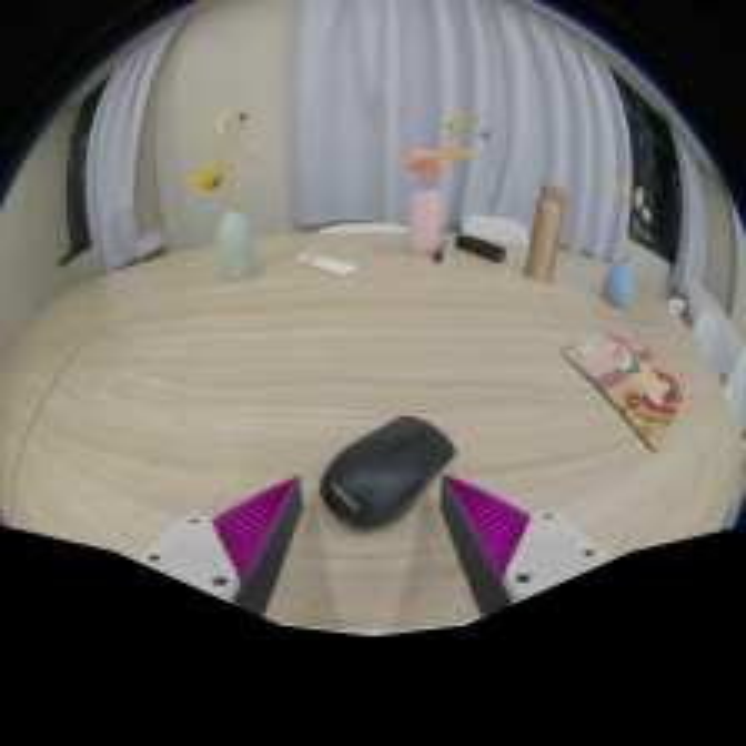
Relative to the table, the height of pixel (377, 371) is 0.0 cm.
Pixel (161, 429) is 0.0 cm above the table.
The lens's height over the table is 19.9 cm.
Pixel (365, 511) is 2.4 cm above the table.
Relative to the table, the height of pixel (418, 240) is 3.6 cm.
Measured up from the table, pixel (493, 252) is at 2.4 cm.
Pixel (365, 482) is 3.2 cm above the table.
